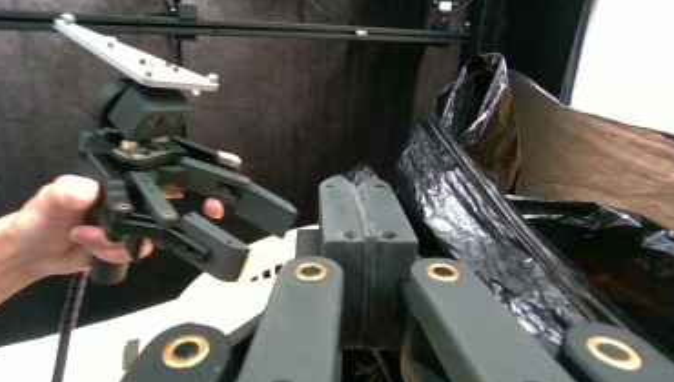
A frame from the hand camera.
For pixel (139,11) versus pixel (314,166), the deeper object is pixel (314,166).
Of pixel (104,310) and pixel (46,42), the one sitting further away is pixel (104,310).
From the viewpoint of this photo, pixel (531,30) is 53.0 inches away.
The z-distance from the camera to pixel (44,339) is 43.3 inches.
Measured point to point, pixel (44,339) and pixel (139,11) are 37.7 inches apart.
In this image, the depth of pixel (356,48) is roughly 50.2 inches.
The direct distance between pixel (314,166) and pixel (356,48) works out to 16.4 inches.
